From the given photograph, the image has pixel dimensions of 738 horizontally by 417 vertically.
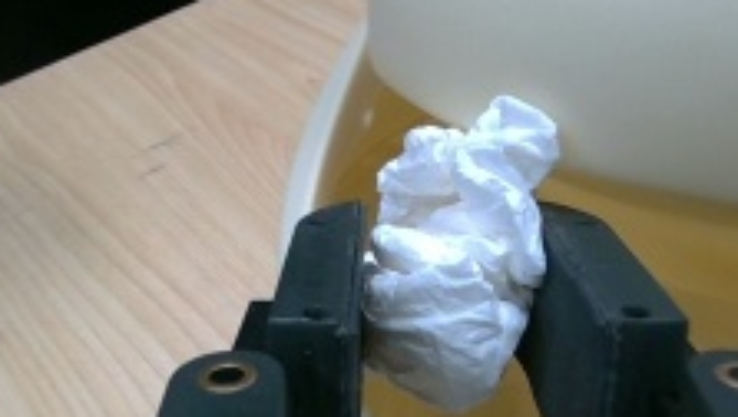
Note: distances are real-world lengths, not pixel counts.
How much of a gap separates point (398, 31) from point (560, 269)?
0.053m

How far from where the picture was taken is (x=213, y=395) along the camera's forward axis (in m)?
0.066

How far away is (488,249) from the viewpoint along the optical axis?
88 mm

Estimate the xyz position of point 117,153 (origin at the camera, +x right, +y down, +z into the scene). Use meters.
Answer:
(-0.145, -0.032, 0.420)

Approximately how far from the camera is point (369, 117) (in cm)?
14.4

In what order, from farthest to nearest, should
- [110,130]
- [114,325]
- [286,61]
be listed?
[286,61], [110,130], [114,325]

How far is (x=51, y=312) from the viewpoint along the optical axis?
0.332 meters

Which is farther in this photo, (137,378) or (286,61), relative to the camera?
(286,61)

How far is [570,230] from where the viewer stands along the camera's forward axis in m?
0.091

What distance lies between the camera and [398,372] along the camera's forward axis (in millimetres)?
90

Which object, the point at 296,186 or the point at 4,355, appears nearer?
the point at 296,186

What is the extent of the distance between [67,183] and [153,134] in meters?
0.056

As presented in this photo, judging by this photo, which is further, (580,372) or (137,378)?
(137,378)

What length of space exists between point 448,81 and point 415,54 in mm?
16

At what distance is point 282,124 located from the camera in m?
0.422

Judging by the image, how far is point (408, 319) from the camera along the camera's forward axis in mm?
88

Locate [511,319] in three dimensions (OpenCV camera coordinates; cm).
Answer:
(1.8, 1.4, 8.9)

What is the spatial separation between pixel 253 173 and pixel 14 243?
12.6 cm

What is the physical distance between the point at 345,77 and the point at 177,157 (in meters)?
0.286

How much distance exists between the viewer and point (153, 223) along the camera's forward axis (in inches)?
14.58

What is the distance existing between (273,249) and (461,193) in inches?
10.33

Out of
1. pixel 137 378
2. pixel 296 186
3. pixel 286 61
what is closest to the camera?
pixel 296 186

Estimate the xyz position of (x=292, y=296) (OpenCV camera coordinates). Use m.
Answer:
(-0.008, 0.009, 0.078)
